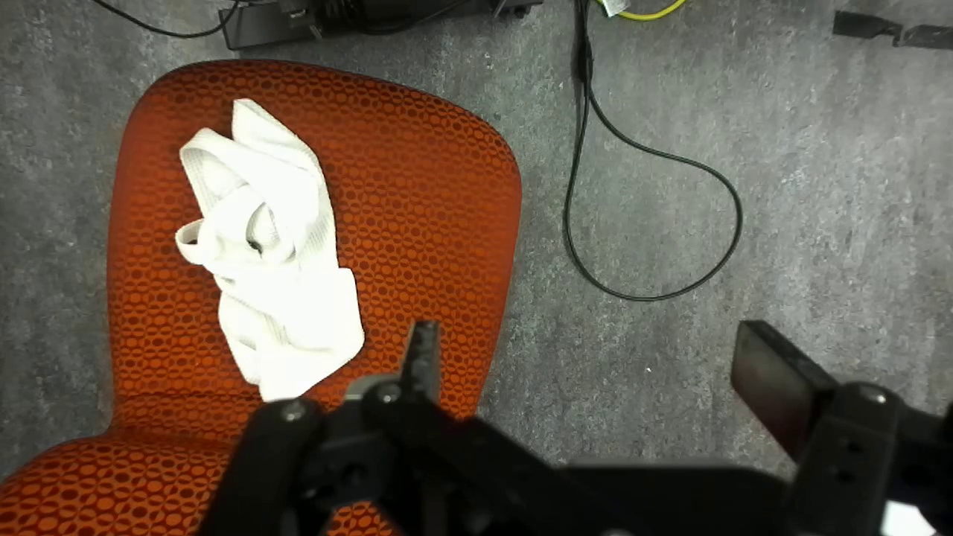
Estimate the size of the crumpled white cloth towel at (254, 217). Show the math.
True size: about 32.5 cm
Edge pixels: (211, 130), (332, 372)
Apparent size = sqrt((332 - 211)^2 + (372 - 130)^2) = 271 px
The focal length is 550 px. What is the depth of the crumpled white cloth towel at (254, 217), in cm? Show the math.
Distance from the camera = focal length * true size / apparent size = 550 * 32.5 / 271 = 66.0 cm
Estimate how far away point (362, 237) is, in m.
0.72
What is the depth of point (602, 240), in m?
1.25
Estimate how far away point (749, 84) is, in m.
1.23
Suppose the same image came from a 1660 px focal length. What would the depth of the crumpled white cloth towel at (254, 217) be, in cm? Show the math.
Distance from the camera = focal length * true size / apparent size = 1660 * 32.5 / 271 = 199.1 cm
